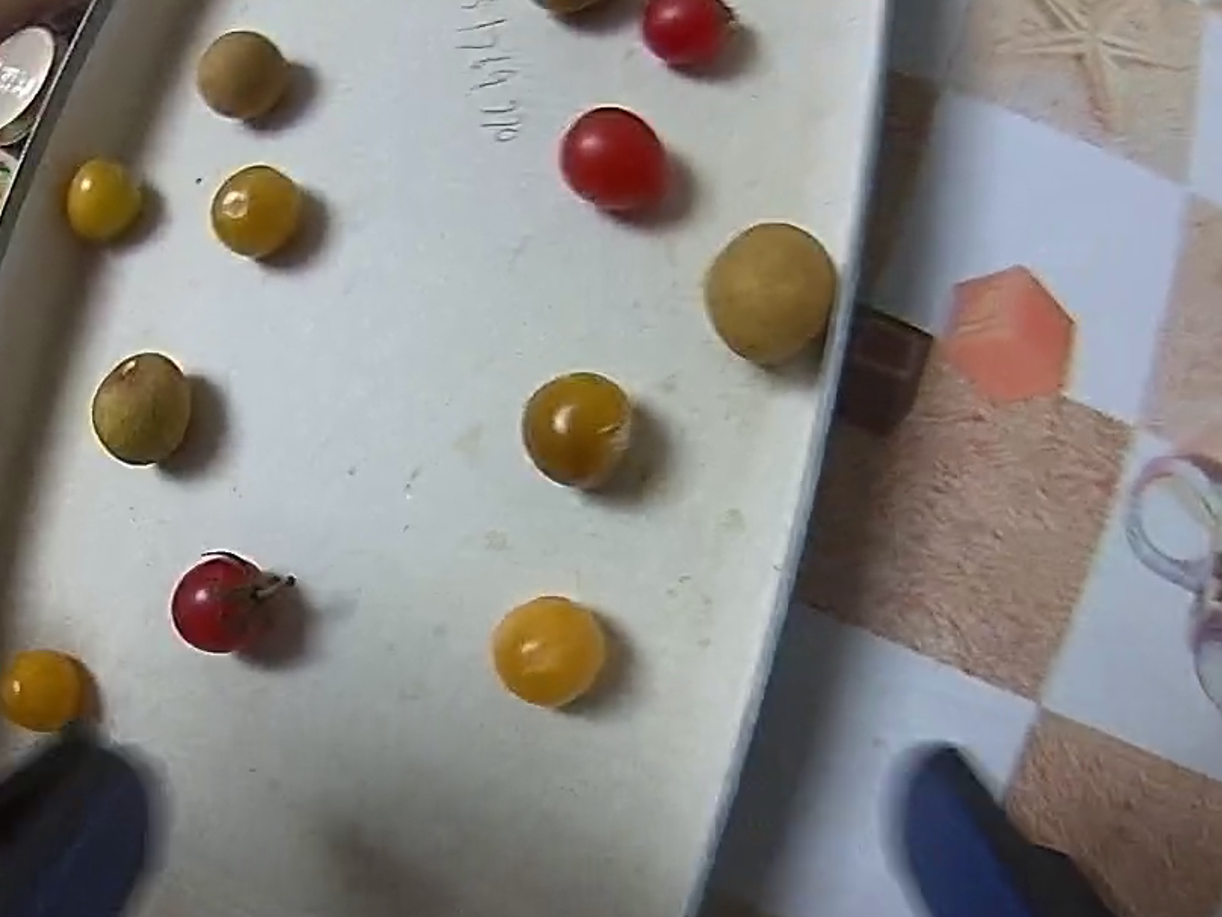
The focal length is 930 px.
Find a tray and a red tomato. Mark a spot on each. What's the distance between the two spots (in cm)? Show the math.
Tray: pixel (440, 881), depth ≈ 19.3 cm
Red tomato: pixel (617, 171), depth ≈ 18.8 cm
Offset across the image ≈ 15.8 cm
Depth offset = 19.3 - 18.8 = 0.5 cm
Straight-line distance = √(offset across the image² + depth offset²) = √(15.8² + 0.5²) = 15.8 cm
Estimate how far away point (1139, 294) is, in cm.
17.4
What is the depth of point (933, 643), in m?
0.178
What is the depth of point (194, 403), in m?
0.223
